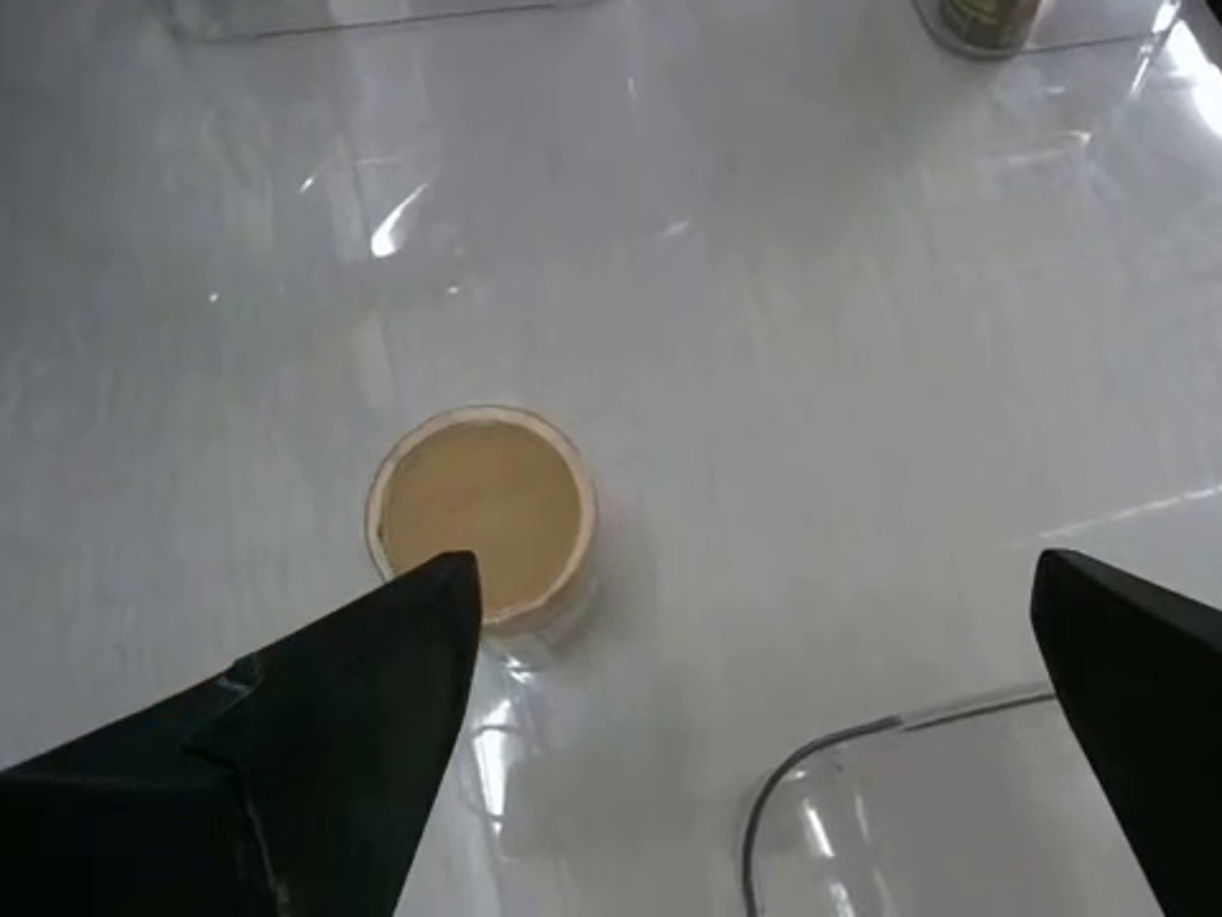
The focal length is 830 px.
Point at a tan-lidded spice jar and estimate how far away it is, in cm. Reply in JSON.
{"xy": [482, 518], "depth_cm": 21.5}
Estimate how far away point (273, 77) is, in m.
0.390
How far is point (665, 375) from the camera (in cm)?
35.0
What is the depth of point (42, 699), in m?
0.290
